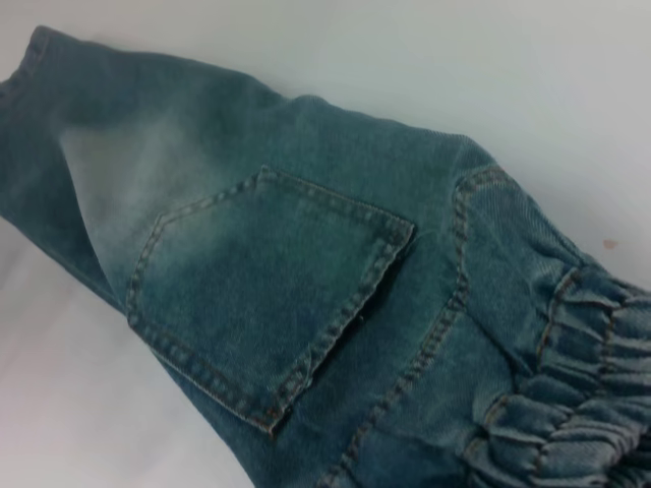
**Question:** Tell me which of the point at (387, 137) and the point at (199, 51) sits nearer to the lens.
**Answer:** The point at (387, 137)

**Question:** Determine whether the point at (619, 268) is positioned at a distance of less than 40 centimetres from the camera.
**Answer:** Yep

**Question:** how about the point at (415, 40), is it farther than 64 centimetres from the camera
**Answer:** Nope

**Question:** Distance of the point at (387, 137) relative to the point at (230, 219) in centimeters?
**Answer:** ~9.1 centimetres

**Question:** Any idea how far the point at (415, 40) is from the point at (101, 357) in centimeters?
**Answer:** ~25.5 centimetres

